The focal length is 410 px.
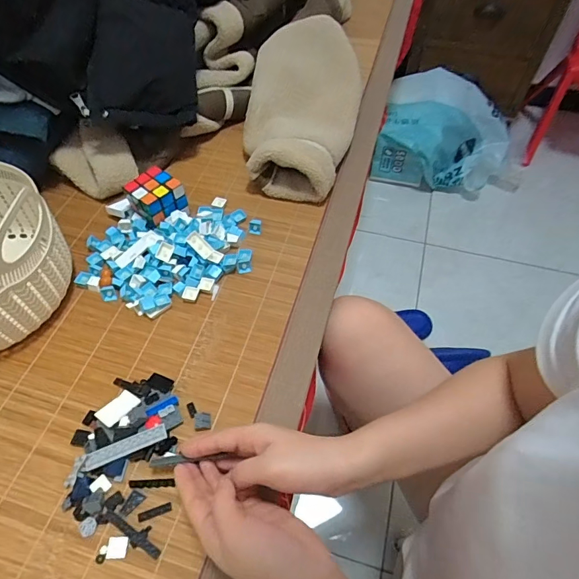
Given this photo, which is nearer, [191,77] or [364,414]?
[364,414]

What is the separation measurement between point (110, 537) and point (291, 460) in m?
0.20

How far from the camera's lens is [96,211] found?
24.72 inches

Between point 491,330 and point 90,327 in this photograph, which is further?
point 491,330

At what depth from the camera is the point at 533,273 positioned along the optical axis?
3.853 feet

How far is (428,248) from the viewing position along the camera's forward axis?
121.8cm

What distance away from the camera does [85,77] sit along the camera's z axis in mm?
585

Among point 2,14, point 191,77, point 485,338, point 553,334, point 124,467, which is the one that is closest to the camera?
point 553,334

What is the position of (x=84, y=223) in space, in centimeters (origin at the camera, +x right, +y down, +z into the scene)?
(-30.8, -10.0, 62.1)

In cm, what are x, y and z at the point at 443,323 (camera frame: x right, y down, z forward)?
(40.9, 9.1, 109.9)

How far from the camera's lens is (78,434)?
1.440 feet

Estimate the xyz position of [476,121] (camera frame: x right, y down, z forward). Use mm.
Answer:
(612, -551, 1353)

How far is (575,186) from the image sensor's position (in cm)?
140.6

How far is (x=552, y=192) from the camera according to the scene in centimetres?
137.6

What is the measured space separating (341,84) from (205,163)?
302mm

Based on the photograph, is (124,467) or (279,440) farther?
(124,467)

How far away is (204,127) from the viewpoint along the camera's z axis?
69.7cm

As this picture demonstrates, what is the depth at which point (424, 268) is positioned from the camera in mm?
1184

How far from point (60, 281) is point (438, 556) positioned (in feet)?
1.66

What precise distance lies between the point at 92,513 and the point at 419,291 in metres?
0.94

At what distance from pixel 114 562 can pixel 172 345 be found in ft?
0.72

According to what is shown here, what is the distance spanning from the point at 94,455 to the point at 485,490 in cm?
35.6

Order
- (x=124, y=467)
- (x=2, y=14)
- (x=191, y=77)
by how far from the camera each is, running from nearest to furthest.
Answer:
(x=124, y=467) < (x=2, y=14) < (x=191, y=77)
